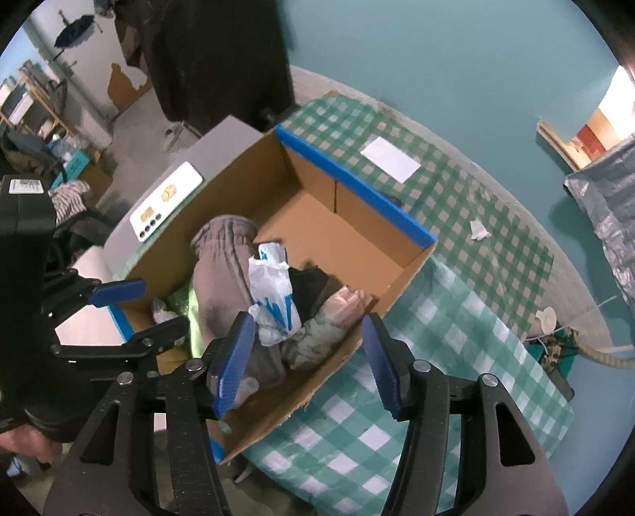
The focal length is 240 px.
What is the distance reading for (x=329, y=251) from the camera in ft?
1.083

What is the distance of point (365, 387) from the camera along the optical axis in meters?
0.274

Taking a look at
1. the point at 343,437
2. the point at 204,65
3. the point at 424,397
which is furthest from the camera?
the point at 204,65

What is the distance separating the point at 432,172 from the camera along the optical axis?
2.331 ft

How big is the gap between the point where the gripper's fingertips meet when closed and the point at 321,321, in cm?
12.6

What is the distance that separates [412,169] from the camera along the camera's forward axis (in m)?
0.736

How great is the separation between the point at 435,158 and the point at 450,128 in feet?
0.417

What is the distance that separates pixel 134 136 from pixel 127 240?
1937mm

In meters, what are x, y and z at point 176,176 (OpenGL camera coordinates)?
(-0.242, 0.148, -0.390)

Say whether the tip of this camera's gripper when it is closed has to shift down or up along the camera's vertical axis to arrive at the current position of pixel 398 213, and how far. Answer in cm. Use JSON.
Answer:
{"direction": "up", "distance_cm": 7.8}

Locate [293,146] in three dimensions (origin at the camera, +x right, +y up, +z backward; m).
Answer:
(-0.016, 0.131, -0.270)

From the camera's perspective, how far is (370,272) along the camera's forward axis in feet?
1.037

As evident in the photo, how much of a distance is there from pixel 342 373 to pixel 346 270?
13.6cm

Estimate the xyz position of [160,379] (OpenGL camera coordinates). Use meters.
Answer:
(-0.056, -0.047, -0.073)

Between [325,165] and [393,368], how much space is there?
0.735ft

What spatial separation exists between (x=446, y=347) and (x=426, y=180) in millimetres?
605

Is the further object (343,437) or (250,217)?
(250,217)

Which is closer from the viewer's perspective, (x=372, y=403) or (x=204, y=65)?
(x=372, y=403)

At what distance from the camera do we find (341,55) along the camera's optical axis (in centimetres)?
69.0

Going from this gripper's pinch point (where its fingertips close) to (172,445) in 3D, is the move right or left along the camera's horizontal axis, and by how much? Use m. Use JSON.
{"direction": "left", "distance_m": 0.037}

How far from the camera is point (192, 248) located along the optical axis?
284 mm

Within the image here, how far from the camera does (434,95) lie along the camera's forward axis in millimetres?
585

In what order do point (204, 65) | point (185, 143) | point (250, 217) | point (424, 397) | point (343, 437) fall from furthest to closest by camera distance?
point (185, 143) → point (204, 65) → point (250, 217) → point (343, 437) → point (424, 397)

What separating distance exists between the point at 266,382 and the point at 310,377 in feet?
0.177

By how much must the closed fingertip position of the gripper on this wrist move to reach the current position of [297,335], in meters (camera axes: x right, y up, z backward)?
(-0.012, -0.048, -0.125)

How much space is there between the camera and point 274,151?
11.58 inches

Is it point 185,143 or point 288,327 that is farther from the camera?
point 185,143
